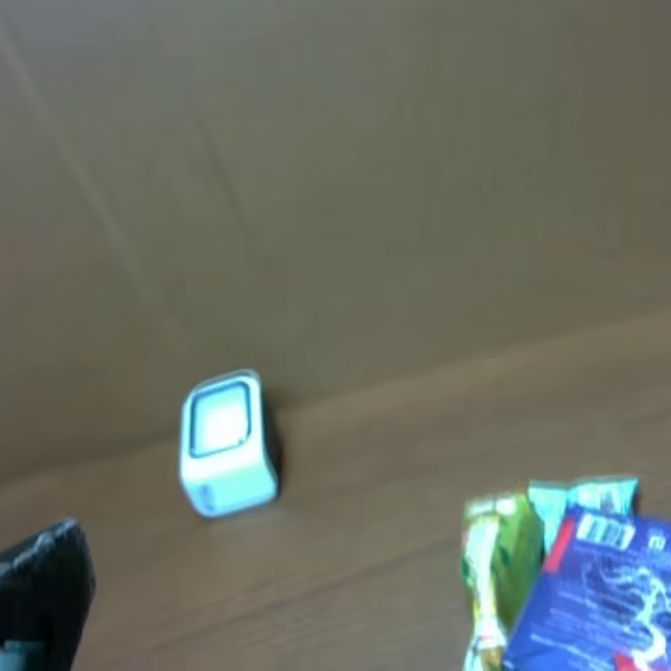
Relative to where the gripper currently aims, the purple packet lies 11.8 centimetres to the right and 21.0 centimetres down.
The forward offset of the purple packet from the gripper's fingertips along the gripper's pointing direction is 16.1 centimetres.
